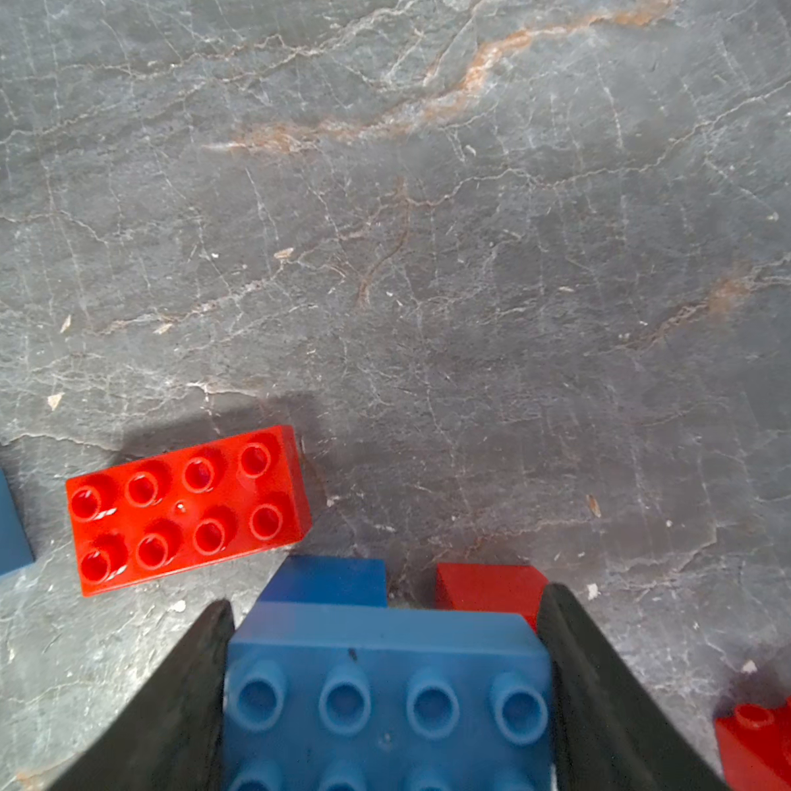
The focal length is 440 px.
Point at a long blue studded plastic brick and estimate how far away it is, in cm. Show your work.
Location: (373, 699)
Endpoints: (227, 696), (550, 696)
Size in the image = 550 − 227 = 323 px
True size ≈ 5.7 cm
Depth = focal length × true size / size in the image = 440 × 5.7 / 323 = 7.8 cm
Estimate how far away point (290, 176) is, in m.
0.15
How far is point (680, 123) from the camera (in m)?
0.15
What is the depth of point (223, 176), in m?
0.15
